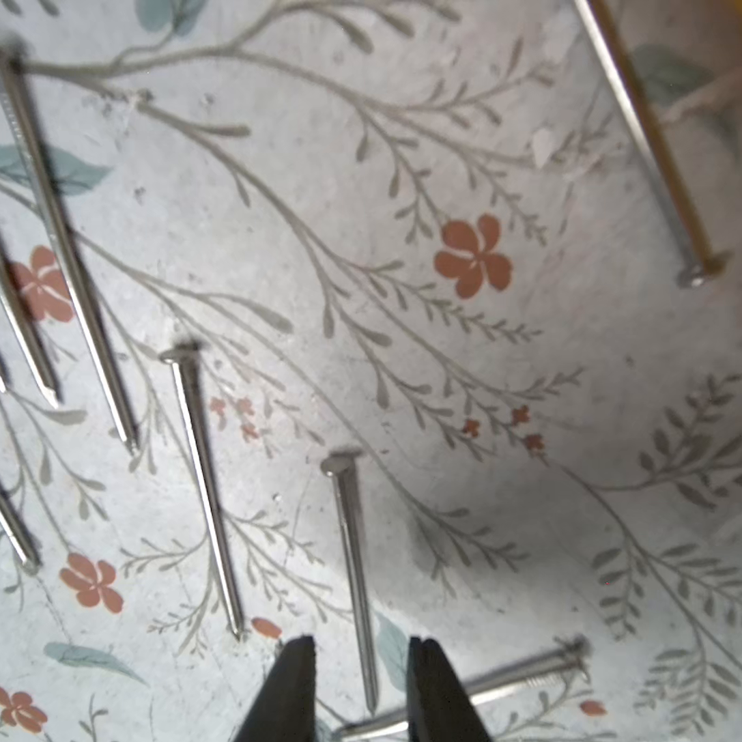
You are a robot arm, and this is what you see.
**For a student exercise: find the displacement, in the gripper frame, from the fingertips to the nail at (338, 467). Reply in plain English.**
7mm left, 29mm up and 24mm forward to reach the nail at (338, 467).

